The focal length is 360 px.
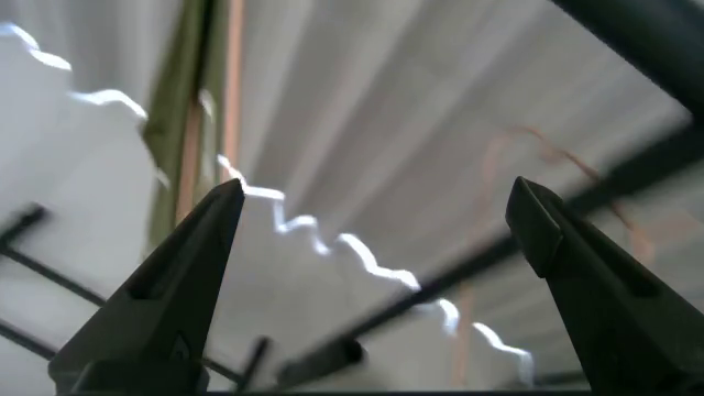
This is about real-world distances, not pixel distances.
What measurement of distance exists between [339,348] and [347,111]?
66.8 centimetres

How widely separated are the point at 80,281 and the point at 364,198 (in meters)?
0.805

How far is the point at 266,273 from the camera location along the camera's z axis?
1.161m

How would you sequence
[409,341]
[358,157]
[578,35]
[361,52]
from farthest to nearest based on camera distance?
[409,341], [358,157], [361,52], [578,35]

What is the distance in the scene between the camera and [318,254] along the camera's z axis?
4.185 feet

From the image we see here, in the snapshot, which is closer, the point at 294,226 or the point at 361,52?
the point at 361,52

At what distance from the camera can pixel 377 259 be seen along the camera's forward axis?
131.1 cm

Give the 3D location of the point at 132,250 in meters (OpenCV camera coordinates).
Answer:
(-0.628, 0.156, 1.019)

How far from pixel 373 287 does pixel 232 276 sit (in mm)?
495

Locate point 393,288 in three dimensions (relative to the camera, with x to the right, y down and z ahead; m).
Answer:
(0.160, 0.346, 1.337)

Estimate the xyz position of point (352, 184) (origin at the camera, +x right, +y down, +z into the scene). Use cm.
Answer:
(0.6, -3.7, 109.0)

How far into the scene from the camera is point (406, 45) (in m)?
0.767

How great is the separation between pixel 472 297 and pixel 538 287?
241 mm

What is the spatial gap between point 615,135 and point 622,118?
0.041 metres

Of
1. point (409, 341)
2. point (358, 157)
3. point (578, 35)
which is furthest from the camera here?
point (409, 341)

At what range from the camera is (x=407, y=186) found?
102.8 centimetres

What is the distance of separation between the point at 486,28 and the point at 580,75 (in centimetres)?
20.3

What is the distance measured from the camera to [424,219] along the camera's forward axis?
1089 millimetres

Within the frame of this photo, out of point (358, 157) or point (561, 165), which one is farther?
point (358, 157)

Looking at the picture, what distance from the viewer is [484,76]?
0.751 m

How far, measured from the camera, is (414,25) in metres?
0.734

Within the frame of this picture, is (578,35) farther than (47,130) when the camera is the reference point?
No

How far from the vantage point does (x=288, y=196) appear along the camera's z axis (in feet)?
4.128
